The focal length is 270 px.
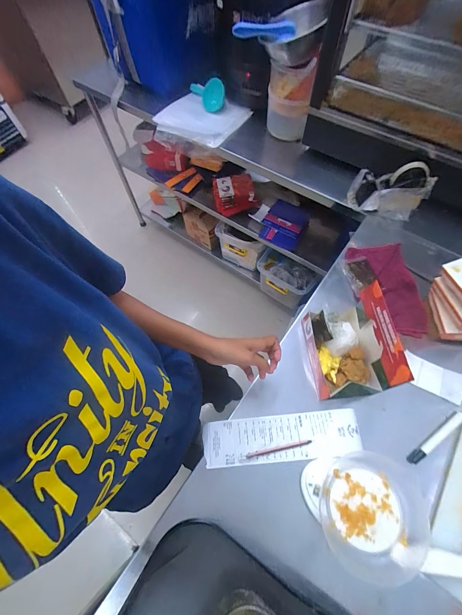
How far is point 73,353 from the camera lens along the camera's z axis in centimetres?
23.0

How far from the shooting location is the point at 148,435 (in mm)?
329

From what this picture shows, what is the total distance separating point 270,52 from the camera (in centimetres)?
76.5

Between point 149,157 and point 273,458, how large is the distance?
4.876 feet

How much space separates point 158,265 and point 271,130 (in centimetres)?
140.0

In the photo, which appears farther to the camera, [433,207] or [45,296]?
[433,207]

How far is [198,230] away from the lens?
1604mm

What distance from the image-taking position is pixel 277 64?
790 mm

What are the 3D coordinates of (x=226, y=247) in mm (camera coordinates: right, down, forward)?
(-27, -330, 1495)

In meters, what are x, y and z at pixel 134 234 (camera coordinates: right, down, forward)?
(-0.730, -0.556, 2.056)

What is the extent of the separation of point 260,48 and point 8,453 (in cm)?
106.7

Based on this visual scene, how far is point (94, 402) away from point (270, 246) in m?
1.102

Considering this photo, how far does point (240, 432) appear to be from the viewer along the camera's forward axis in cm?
52.2

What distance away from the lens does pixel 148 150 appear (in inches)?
54.96

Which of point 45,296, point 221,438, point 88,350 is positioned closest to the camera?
point 45,296

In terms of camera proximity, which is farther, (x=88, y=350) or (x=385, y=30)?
(x=385, y=30)

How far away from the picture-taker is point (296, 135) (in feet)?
3.029

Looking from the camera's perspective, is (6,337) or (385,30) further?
(385,30)

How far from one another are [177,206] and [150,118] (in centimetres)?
68.8

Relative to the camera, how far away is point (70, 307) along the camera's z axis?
236 millimetres

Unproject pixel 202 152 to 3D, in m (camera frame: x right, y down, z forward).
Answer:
(-0.106, -0.578, 1.006)

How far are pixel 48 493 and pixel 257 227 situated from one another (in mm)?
1184

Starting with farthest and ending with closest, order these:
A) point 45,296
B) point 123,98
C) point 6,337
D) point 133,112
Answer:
point 123,98, point 133,112, point 45,296, point 6,337
